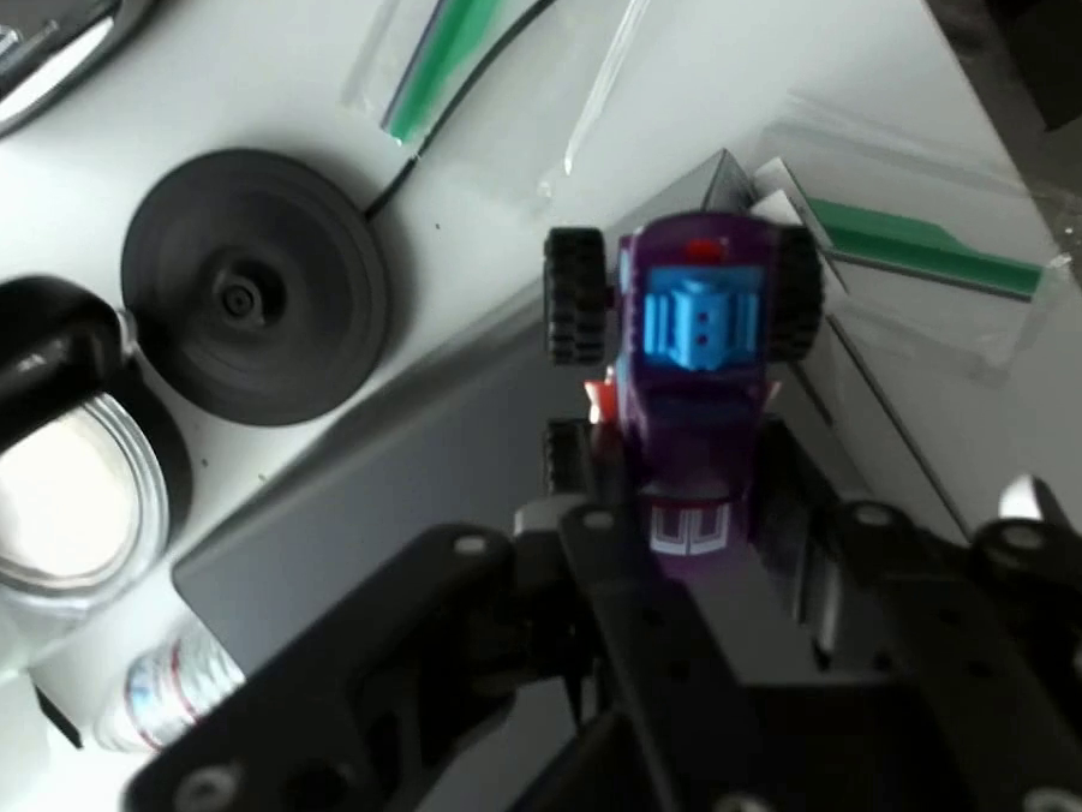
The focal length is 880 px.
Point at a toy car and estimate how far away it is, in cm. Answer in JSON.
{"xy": [717, 291], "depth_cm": 13.6}
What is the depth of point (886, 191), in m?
0.416
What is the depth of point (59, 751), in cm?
57.7
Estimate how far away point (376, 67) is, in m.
0.427
